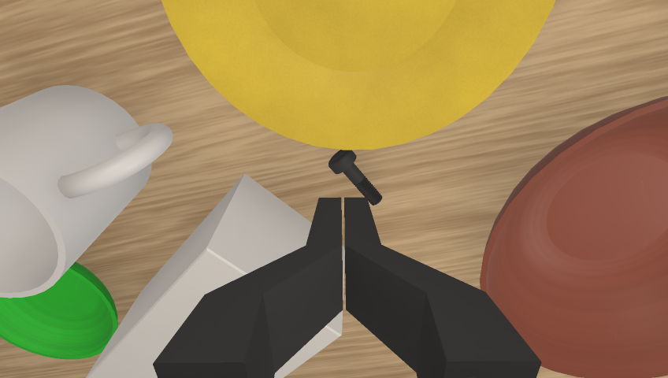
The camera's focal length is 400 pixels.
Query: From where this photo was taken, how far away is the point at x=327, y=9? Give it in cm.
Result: Approximately 18.4 centimetres.
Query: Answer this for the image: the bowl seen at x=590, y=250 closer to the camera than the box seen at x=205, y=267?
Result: No.
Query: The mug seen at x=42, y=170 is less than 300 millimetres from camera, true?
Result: Yes.
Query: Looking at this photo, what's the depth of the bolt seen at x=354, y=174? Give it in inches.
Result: Approximately 8.5 inches.
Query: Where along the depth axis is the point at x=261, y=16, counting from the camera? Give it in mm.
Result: Approximately 186 millimetres.
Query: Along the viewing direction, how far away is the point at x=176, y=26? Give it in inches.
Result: Approximately 7.1 inches.
